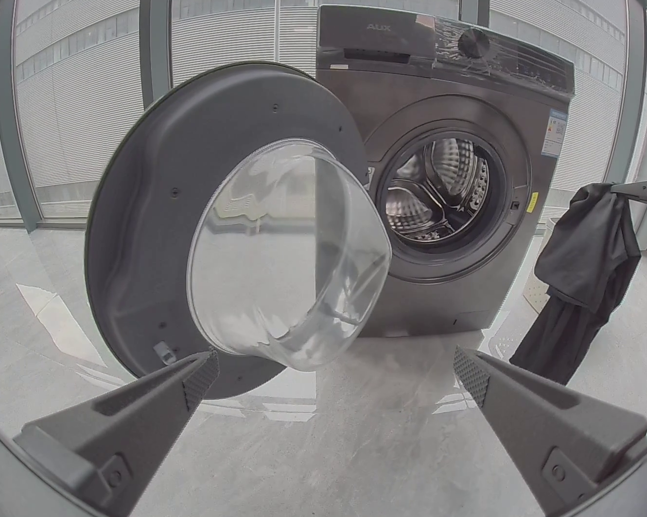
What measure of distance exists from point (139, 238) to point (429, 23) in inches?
21.51

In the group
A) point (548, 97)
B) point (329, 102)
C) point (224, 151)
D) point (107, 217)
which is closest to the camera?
point (107, 217)

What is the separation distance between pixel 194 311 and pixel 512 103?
65.2 cm

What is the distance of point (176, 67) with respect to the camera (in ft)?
3.056

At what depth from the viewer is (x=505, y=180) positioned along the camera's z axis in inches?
19.02

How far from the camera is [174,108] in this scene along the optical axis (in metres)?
0.161

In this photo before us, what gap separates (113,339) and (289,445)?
1.676 feet

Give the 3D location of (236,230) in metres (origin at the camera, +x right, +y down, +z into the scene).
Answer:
(-0.086, -0.027, 0.244)

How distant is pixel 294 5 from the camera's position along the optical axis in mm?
791

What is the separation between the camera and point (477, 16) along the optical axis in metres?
0.672

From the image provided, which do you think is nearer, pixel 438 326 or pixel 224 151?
pixel 224 151

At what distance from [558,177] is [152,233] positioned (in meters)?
2.068

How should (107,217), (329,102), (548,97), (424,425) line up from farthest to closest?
(424,425), (548,97), (329,102), (107,217)

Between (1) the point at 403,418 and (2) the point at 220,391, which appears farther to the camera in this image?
(1) the point at 403,418

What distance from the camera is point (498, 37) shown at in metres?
0.310

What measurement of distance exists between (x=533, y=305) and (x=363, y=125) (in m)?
0.990

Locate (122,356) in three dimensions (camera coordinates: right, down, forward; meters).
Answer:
(-0.187, 0.097, 0.194)

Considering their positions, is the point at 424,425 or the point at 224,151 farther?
the point at 424,425

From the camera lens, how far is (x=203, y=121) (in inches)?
6.87

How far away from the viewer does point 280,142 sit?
25.1 cm

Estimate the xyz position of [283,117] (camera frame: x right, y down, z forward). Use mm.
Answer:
(-43, -147, 238)

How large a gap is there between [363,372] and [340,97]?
691 millimetres

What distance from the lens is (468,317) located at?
2.402 ft
